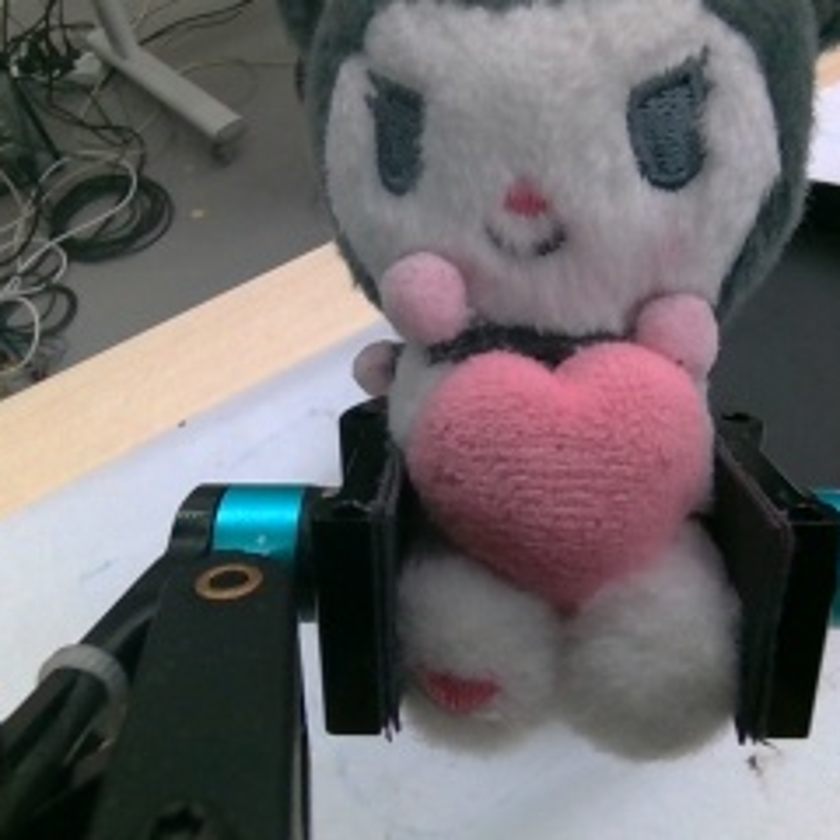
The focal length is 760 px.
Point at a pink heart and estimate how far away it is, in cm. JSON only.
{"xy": [558, 456], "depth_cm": 5.8}
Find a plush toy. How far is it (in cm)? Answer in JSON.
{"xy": [565, 138], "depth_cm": 6.0}
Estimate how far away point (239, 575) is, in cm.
7.4
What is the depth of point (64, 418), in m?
0.369
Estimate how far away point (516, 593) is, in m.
0.066
